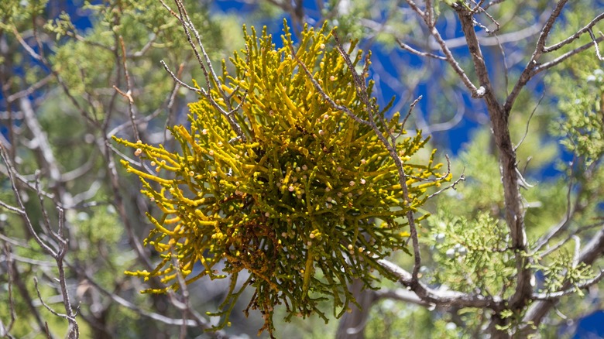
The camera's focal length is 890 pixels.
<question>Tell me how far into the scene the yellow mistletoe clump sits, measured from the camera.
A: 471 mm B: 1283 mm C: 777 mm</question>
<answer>C</answer>
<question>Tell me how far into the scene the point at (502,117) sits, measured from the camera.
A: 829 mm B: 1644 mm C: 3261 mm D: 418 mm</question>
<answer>A</answer>
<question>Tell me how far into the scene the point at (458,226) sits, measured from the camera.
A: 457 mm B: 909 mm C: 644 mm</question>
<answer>B</answer>
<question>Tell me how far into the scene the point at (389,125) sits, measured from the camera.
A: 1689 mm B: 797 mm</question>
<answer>B</answer>
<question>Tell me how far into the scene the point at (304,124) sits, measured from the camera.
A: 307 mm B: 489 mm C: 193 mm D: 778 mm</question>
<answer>D</answer>
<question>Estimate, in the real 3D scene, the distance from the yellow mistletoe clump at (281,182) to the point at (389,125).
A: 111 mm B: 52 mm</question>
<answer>A</answer>
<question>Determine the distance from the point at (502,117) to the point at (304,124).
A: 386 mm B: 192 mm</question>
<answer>B</answer>
